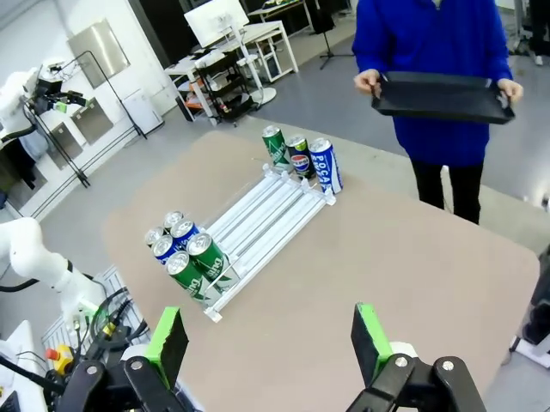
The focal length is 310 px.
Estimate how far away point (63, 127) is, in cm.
339.8
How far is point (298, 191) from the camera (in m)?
0.767
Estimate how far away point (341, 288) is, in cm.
55.6
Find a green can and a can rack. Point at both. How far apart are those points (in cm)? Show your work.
Green can: at (273, 141), depth ≈ 76.8 cm
Can rack: at (254, 227), depth ≈ 73.3 cm
Gap in the image plane ≈ 21.9 cm
Depth gap = 76.8 − 73.3 = 3.5 cm
Total distance = √(gap in the image plane² + depth gap²) = √(21.9² + 3.5²) = 22.2 cm
